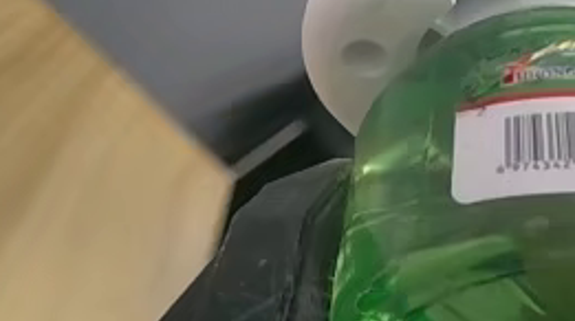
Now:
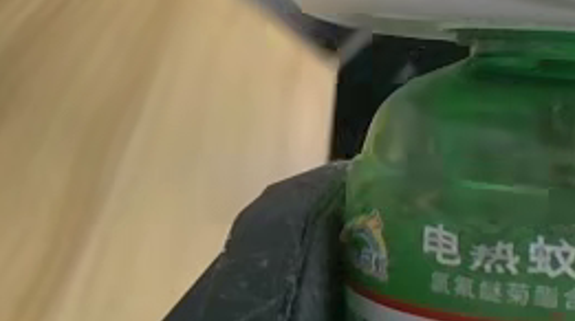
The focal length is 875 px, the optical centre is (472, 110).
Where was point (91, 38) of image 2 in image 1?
out of view
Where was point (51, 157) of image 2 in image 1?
out of view
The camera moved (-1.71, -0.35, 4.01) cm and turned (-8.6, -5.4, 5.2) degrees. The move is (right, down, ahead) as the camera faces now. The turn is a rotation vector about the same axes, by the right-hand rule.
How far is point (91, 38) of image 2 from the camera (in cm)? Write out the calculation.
Match in image 1: out of view, so can't triangulate
Depth by eye: about 39.9 cm
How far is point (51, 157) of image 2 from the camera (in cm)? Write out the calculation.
Match in image 1: out of view, so can't triangulate
Depth by eye: about 33.2 cm
